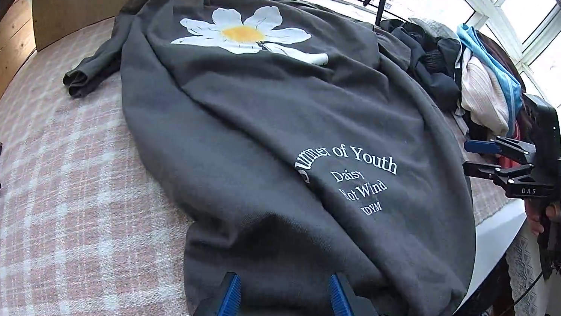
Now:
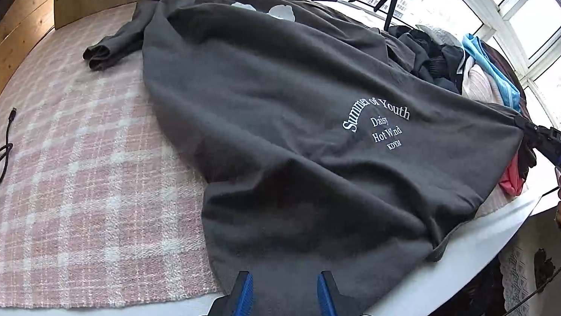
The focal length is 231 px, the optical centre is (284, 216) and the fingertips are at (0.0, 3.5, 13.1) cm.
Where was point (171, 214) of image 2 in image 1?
[165, 258]
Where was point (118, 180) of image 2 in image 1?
[107, 223]
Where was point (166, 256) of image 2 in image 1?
[165, 303]
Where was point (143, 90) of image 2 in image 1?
[124, 118]
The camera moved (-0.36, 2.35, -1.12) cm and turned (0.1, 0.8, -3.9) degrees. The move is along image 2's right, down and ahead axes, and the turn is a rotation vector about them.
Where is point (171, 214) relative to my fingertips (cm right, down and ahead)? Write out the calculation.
Same point in image 1: (165, 258)
Lens distortion: too large to triangulate
Depth by eye ≈ 14.5 cm
Right of the camera ≈ -7.8 cm
Down from the camera ≈ -0.1 cm
From the fingertips = (right, down, depth) - fingertips = (-7.8, -0.1, 14.5) - (0.0, 3.5, 13.1) = (-7.8, -3.6, 1.4) cm
Between the fingers? no
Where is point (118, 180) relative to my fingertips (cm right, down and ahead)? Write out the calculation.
Same point in image 1: (107, 223)
Lens distortion: too large to triangulate
Depth by eye ≈ 13.8 cm
Right of the camera ≈ -12.4 cm
Down from the camera ≈ -2.7 cm
From the fingertips = (right, down, depth) - fingertips = (-12.4, -2.7, 13.8) - (0.0, 3.5, 13.1) = (-12.4, -6.2, 0.7) cm
Between the fingers? no
